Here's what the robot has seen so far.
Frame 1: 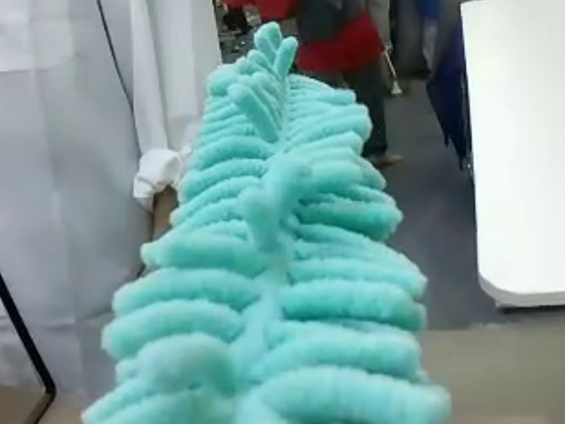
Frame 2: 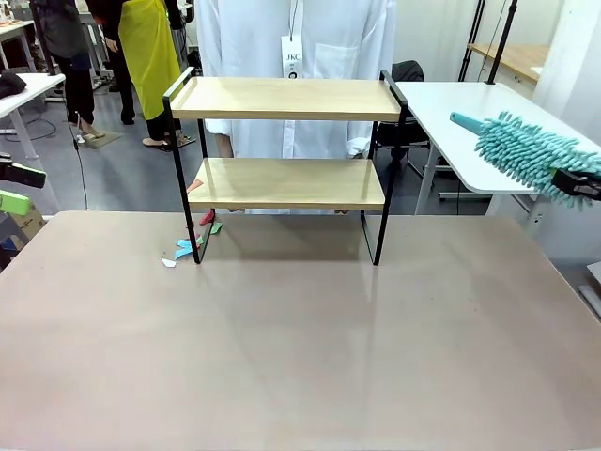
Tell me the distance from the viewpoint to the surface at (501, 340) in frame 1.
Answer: It's 163.8 cm away.
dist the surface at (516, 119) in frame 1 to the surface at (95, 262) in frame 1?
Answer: roughly 57.5 cm
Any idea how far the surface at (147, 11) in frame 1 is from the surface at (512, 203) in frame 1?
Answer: About 42.5 cm apart.
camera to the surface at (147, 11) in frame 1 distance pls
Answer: The depth is 62.3 cm.
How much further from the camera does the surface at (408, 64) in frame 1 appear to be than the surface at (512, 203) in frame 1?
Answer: The surface at (408, 64) in frame 1 is 274.3 cm farther back.
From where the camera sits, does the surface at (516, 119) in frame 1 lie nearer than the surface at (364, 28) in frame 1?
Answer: yes
